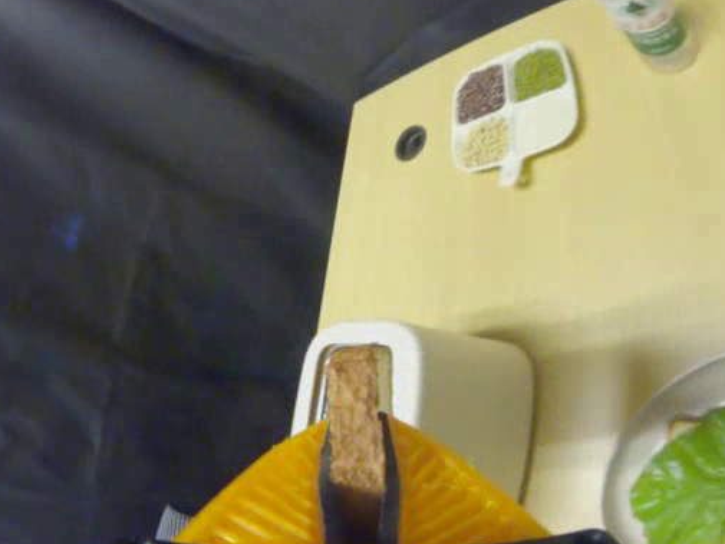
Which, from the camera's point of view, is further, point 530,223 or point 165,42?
point 165,42

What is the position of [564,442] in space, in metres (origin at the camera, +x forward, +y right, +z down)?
(0.344, 0.167, 0.166)

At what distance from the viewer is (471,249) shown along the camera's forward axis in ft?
1.59

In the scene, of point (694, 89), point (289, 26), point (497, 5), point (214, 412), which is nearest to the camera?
point (694, 89)

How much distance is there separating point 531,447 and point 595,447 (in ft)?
0.19

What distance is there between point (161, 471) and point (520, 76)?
876 mm

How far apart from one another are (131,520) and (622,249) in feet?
2.85

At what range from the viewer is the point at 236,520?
0.09 metres

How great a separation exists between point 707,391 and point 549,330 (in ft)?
0.53

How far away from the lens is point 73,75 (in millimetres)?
567

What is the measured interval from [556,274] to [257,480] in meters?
0.36

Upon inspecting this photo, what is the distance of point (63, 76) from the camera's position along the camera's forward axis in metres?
0.56

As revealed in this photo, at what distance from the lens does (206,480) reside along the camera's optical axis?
0.76m

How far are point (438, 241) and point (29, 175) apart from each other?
1.939 ft

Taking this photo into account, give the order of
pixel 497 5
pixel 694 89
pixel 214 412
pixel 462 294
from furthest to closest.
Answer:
pixel 214 412, pixel 497 5, pixel 462 294, pixel 694 89

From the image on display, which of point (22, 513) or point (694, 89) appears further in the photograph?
point (22, 513)

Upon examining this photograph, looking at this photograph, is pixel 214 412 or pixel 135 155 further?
pixel 214 412

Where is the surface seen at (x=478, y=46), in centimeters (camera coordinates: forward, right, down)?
(56.5, 16.1, -35.4)

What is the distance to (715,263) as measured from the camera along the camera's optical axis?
290mm

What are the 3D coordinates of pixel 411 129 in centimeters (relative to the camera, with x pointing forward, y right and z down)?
(62.5, 6.8, -22.6)

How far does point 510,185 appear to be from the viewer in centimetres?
46.8

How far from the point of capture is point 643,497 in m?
0.24

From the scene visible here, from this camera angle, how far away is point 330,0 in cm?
60.8
